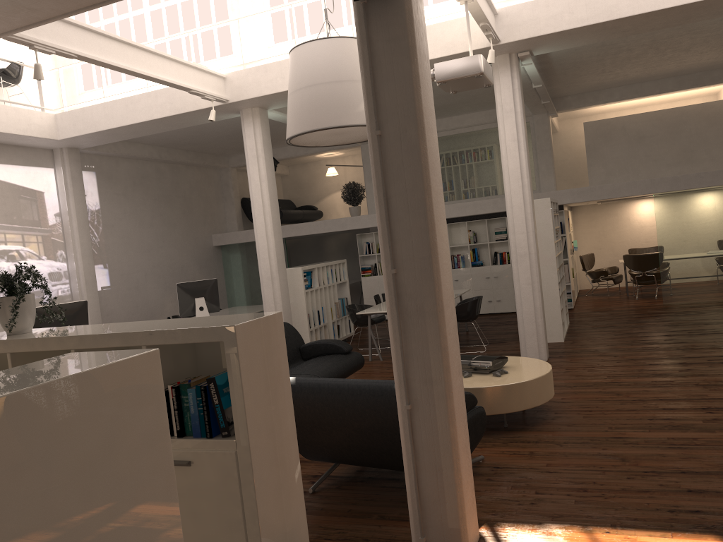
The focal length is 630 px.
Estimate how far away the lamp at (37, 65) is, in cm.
742.2
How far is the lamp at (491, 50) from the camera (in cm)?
896.9
